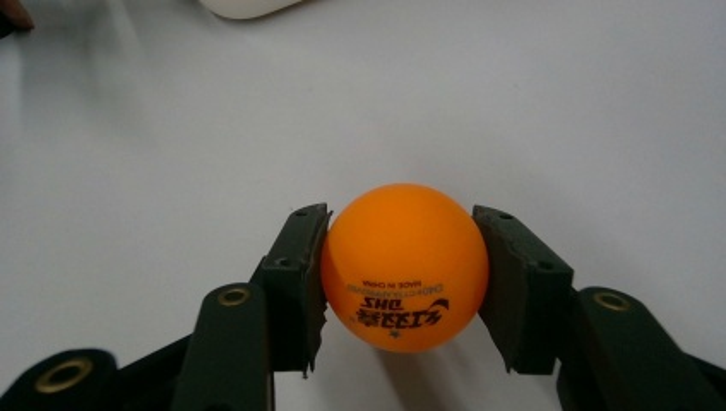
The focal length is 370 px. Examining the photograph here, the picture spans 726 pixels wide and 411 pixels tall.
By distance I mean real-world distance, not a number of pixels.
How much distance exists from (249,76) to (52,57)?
13.5 cm

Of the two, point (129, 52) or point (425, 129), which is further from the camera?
point (129, 52)

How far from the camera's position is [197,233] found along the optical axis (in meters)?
0.154

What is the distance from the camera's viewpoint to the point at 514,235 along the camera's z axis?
7.7 cm

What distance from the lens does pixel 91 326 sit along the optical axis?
0.449ft

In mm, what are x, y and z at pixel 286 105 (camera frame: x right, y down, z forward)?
(-39, -51, 191)

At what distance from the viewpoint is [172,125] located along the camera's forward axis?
0.623ft

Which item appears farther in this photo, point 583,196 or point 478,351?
point 583,196

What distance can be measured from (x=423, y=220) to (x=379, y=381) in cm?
7.5

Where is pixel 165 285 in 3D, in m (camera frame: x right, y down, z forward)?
(-0.076, 0.031, 0.143)

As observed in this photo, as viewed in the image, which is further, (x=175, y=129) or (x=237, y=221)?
(x=175, y=129)

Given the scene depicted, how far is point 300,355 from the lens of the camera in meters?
0.070

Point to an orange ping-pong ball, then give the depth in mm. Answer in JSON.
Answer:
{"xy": [404, 264], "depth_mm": 62}

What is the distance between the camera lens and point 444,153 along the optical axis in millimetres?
165

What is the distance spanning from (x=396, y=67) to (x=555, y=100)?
81 mm

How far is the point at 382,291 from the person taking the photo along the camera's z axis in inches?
2.41

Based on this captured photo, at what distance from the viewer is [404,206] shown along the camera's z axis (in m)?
0.069

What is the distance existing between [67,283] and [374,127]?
5.65 inches
